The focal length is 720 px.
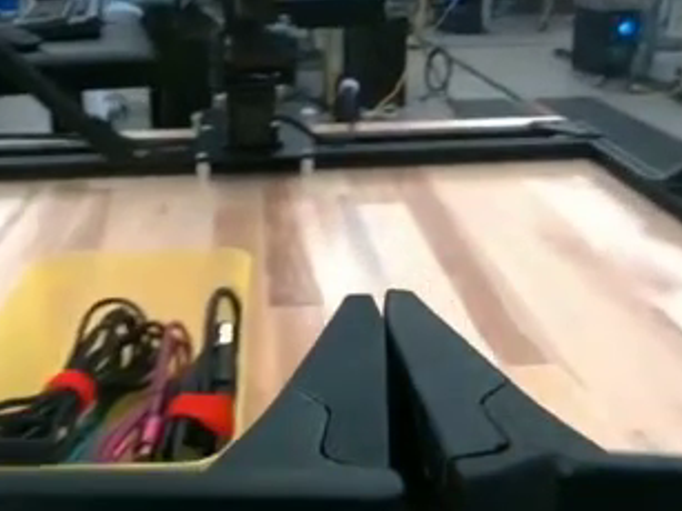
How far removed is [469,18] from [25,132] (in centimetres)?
454.4

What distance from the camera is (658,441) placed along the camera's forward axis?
389 millimetres

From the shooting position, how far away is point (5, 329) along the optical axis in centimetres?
36.5

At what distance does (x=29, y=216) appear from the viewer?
0.669 m

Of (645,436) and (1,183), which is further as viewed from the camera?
(1,183)

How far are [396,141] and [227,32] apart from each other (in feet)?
0.827

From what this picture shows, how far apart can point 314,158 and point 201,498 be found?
0.764 m

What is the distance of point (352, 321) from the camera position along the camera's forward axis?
0.319 feet

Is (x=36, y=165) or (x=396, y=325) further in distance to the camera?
(x=36, y=165)

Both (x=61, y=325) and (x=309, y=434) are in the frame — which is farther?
(x=61, y=325)

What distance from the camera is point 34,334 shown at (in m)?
0.393

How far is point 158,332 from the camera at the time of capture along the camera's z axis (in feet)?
1.333

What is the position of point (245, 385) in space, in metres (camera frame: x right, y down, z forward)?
(-0.055, 0.073, 0.418)

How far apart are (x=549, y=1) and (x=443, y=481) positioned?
17.504 ft

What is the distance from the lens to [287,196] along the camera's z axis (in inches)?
27.83

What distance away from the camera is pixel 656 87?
491.9cm

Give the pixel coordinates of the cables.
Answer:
(112,398)

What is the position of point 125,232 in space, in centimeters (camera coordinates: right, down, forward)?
(-19.0, -2.0, 63.2)
